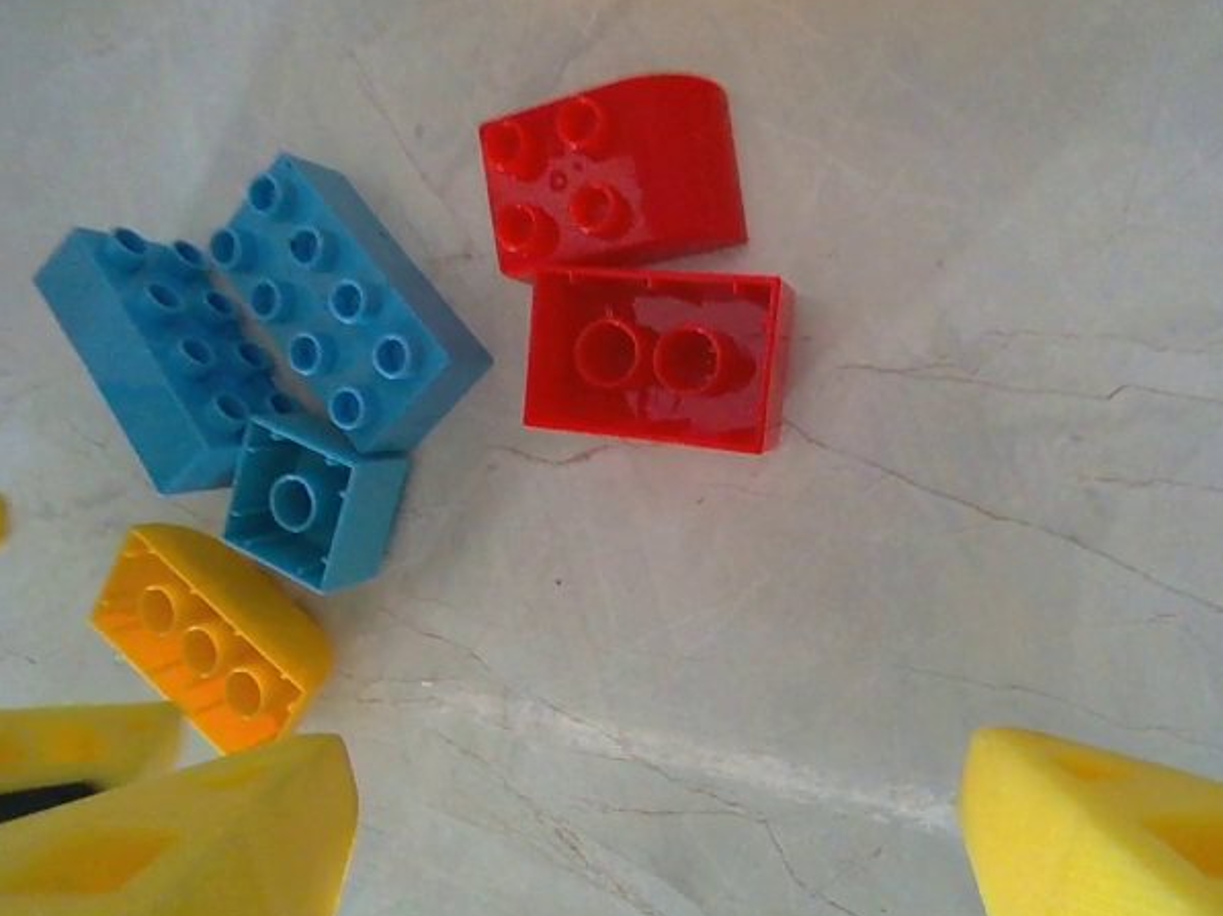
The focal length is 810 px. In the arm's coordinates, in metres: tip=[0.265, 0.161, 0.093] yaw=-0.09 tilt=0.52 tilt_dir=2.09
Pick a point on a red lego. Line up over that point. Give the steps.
Red lego: at (613, 175)
Going straight down, the gripper lands at: (771, 620)
Error right in the picture ≈ -0.026 m
Error up in the picture ≈ 0.088 m
Picture right, in the arm's axes = (cos(yaw), sin(yaw)) = (cos(-0.09), sin(-0.09)) = (0.996, -0.090)
Picture up, in the arm's axes = (-sin(yaw), cos(yaw)) = (0.090, 0.996)
Move = error right × picture right + error up × picture up = -0.026 × (0.996, -0.090) + 0.088 × (0.090, 0.996) = (-0.018, 0.090) m
Target = tip + move = (0.265, 0.161) + (-0.018, 0.090) = (0.247, 0.251) m
Length of the move = √((-0.018)² + 0.090²) = 0.092 m
Lined up before the move (within 0.02 m)? 0.092 ≥ 0.02, so no
